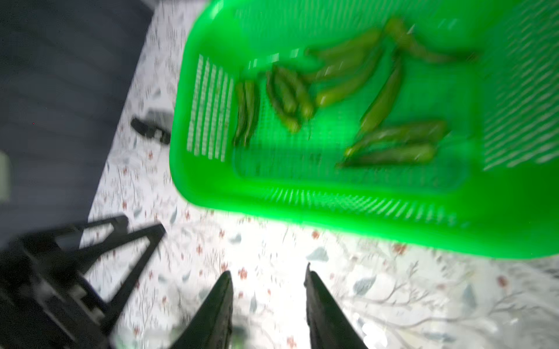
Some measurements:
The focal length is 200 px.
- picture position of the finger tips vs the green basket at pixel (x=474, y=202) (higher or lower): Lower.
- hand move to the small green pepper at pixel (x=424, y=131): Right by 168 millimetres, up by 28 millimetres, forward by 151 millimetres.
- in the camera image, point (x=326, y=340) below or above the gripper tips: Below.
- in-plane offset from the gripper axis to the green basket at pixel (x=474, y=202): Right by 195 millimetres, down by 22 millimetres.
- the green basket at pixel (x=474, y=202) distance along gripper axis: 95 millimetres.
